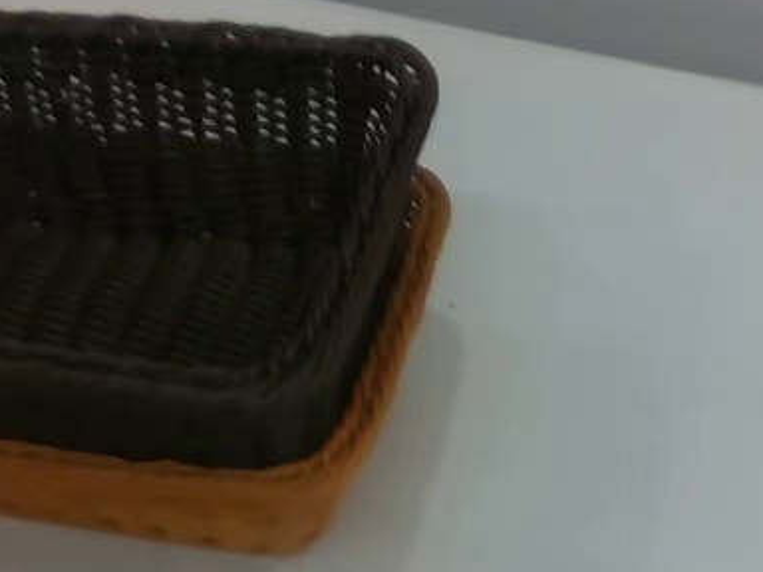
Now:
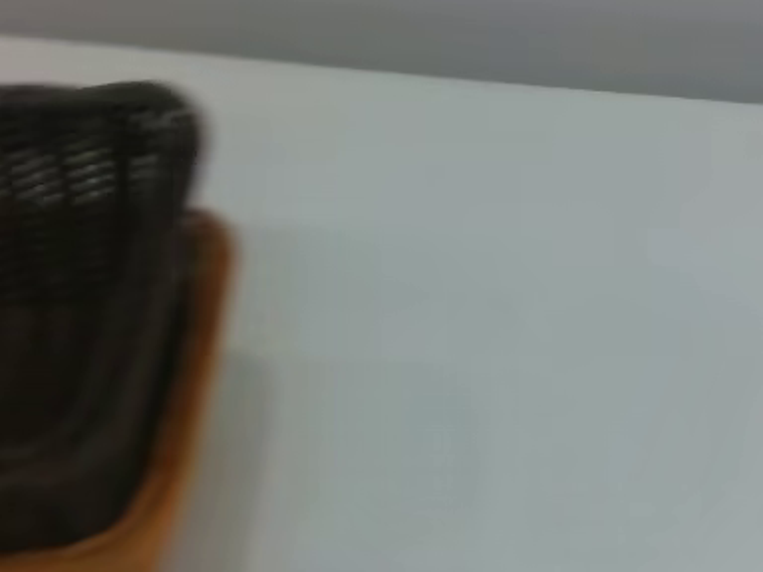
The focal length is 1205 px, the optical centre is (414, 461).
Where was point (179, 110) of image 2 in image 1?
[416, 67]
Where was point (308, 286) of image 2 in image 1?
[507, 255]
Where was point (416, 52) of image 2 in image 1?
[637, 36]
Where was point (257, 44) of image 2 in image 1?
[479, 16]
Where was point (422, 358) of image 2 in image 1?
[612, 337]
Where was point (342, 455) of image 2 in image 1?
[523, 422]
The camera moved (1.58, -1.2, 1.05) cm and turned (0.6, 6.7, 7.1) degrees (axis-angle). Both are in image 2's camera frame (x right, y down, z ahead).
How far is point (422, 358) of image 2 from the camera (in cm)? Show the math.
Match in image 1: (612, 337)
Lens distortion: small
Corrected for the turn = (612, 337) rotated by (-0.6, -6.7, -7.1) degrees = (454, 337)
Shift in x = 454 − 422 = 32 px
Pixels from centre = 454 − 414 = 40 px
Depth = (focal length × move right − pixels from centre × move ahead) / shift = (1205 × 1.58 − 40 × 1.05) / 32 = (1903.9 − 42) / 32 = 1861.9 / 32 = 58.2 cm
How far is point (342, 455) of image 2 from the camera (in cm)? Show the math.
Match in image 1: (523, 422)
Lens distortion: small
Corrected for the turn = (523, 422) rotated by (-0.6, -6.7, -7.1) degrees = (377, 430)
Shift in x = 377 − 342 = 35 px
Pixels from centre = 377 − 414 = -37 px
Depth = (focal length × move right − pixels from centre × move ahead) / shift = (1205 × 1.58 − (-37) × 1.05) / 35 = (1903.9 − (-38.85)) / 35 = 1942.75 / 35 = 55.5 cm
